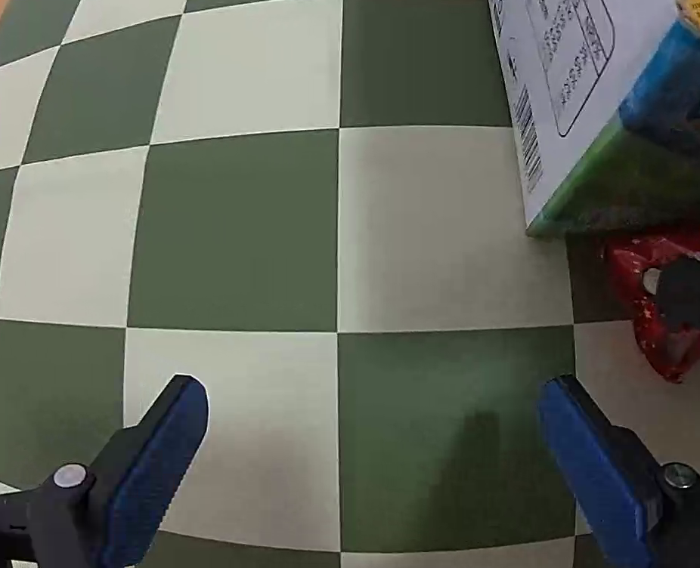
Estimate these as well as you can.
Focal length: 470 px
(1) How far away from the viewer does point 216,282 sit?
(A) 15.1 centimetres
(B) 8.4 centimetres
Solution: (A)
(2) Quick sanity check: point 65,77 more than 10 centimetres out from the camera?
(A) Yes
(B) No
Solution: (A)
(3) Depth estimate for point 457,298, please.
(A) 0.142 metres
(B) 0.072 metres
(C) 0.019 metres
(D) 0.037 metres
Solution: (A)
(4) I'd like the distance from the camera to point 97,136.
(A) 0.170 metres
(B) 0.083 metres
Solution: (A)
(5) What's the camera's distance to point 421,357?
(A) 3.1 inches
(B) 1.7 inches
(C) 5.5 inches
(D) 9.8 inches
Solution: (C)
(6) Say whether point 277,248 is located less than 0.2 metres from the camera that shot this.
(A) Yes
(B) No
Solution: (A)
